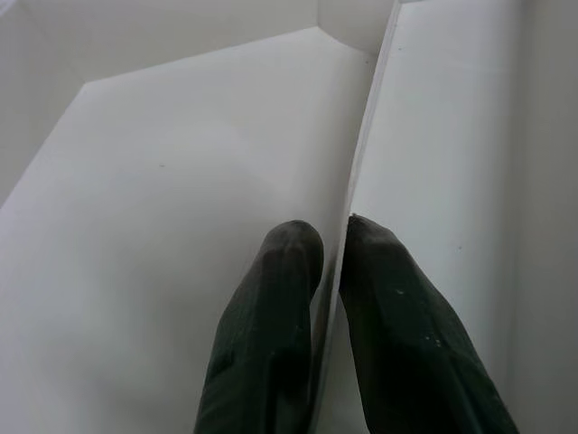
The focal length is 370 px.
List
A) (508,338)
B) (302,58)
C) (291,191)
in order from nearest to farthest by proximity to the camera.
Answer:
(508,338), (291,191), (302,58)

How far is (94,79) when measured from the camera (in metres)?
0.253

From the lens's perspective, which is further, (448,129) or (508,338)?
(448,129)

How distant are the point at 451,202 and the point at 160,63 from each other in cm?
20.4

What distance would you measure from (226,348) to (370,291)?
0.028m

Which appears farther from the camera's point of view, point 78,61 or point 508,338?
point 78,61

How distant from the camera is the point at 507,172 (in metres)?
0.132

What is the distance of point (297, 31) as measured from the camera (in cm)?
20.5

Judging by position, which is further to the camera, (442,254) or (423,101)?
(423,101)

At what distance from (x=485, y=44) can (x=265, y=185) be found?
0.126 meters

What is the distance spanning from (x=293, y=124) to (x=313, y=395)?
12.7 centimetres

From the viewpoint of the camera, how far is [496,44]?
171 millimetres

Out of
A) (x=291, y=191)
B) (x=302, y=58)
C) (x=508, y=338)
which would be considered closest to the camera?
(x=508, y=338)

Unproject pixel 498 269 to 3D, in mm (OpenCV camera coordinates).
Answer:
(63, 16, 111)

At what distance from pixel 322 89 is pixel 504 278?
11.8cm

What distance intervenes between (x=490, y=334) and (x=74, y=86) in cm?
28.3

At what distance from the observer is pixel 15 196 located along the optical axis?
21.0cm

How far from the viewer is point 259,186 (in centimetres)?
15.2

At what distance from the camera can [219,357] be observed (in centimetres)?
6.2

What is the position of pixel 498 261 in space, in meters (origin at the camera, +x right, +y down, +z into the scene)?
(0.064, 0.014, 0.113)

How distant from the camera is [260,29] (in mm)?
208

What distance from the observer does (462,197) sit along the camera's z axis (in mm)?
129

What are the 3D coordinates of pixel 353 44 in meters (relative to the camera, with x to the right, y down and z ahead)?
(0.031, -0.089, 0.188)
